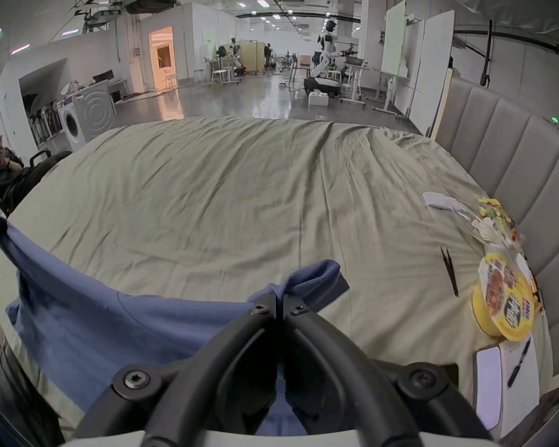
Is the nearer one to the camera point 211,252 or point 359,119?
point 211,252

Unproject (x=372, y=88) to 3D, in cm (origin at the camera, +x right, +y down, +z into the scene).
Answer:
(234.2, -334.0, 399.0)

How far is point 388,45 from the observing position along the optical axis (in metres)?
2.417

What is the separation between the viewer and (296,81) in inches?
169.77

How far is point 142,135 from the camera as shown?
75.1cm

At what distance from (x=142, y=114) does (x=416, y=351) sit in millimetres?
5045

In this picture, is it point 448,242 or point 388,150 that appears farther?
point 388,150

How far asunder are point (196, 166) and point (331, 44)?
377.5cm

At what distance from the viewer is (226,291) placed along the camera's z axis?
0.949 ft

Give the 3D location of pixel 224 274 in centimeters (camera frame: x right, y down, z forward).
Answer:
(-8.7, 8.1, 31.0)

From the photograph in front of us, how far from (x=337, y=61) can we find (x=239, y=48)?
413.5cm

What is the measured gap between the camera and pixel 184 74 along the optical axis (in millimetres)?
5029

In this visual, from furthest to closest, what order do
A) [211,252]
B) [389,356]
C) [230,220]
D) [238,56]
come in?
[238,56], [230,220], [211,252], [389,356]

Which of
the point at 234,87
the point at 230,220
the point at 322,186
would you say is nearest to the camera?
the point at 230,220

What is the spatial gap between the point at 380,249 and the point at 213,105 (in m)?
3.784

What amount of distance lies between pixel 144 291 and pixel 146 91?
8063mm

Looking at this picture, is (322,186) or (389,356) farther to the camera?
(322,186)

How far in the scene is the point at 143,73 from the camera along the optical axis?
4714mm

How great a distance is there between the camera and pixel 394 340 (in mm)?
233

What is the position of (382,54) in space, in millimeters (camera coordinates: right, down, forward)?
(2582, -4154, 3446)

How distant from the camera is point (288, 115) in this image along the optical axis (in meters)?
2.523

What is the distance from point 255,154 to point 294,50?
7029 mm

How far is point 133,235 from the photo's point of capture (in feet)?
1.144
